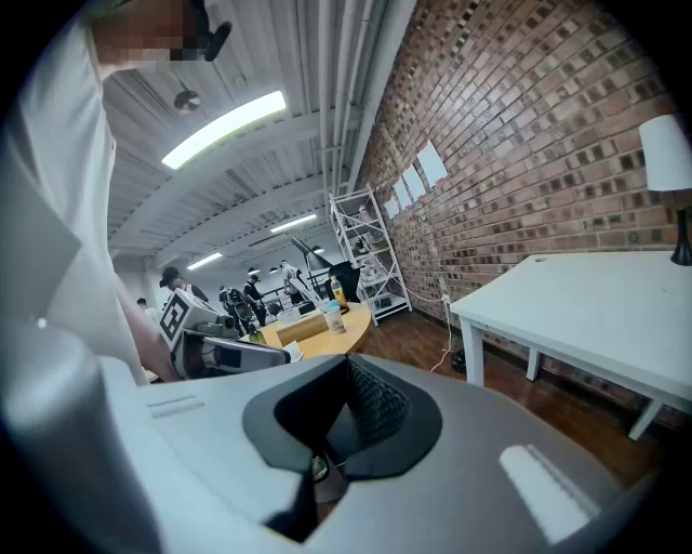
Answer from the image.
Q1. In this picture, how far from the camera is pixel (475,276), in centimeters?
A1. 102.7 cm

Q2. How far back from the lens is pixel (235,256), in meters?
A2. 3.813 m

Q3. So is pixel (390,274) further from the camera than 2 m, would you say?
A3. Yes

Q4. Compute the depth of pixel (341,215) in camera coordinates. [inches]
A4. 90.3 in

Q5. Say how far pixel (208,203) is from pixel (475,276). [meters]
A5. 4.134 m

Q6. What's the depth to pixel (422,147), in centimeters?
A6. 101.2 cm

